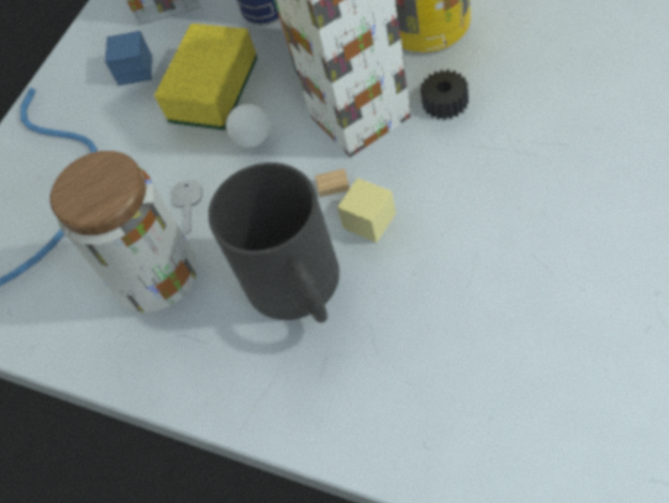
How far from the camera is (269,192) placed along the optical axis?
679 millimetres

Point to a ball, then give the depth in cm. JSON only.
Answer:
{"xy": [247, 126], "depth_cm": 77.0}

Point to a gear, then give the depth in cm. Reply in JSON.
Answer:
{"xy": [444, 94], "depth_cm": 76.8}

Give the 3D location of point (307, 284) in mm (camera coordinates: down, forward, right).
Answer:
(24, 610, -20)

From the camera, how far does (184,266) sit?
704mm

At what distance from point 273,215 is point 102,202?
147mm

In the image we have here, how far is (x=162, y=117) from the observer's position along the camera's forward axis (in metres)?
0.841

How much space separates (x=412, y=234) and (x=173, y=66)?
29.3 cm

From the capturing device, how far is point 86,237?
0.626 metres

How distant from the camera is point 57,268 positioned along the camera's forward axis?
764mm

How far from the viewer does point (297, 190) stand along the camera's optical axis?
0.668 meters

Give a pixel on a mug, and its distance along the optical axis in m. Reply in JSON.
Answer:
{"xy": [268, 221], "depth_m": 0.710}

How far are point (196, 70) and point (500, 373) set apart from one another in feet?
1.340

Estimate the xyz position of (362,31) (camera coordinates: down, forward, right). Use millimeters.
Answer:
(-175, 671, 23)

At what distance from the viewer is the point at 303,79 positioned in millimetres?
755

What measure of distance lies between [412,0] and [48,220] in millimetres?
394

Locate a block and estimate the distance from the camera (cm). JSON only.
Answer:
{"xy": [367, 209], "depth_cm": 69.9}

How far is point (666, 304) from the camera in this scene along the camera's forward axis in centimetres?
64.6
